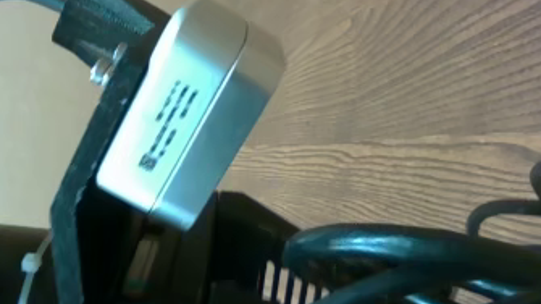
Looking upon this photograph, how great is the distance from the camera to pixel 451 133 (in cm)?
35.6

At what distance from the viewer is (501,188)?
1.009 ft

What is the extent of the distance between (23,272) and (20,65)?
2.679 ft

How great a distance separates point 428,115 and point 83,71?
67.2 cm

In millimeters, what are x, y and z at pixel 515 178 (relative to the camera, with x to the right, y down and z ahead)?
(134, 15, 299)

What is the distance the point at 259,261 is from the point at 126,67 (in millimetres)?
81

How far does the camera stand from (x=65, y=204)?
10.7 centimetres

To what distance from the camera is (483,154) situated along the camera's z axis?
1.070 feet

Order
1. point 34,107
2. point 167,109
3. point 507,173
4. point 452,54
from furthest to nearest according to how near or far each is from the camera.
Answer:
point 34,107 > point 452,54 > point 507,173 > point 167,109

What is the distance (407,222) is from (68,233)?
31.3 centimetres

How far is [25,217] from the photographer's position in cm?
84.1

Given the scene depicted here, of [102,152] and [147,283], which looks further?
[147,283]

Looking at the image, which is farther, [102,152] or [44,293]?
[44,293]

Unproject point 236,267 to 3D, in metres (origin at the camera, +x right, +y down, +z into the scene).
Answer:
(-0.011, 0.036, 0.162)

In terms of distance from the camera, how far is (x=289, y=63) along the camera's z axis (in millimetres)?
665

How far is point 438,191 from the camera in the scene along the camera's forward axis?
35.8 centimetres

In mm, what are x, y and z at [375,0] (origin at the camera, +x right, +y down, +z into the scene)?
(92, -133, 485)

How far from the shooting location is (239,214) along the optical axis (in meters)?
0.161

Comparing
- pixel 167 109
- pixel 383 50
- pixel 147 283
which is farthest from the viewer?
pixel 383 50

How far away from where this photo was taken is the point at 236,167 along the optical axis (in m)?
0.816

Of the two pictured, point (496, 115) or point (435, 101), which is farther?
point (435, 101)

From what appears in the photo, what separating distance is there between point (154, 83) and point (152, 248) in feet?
0.179
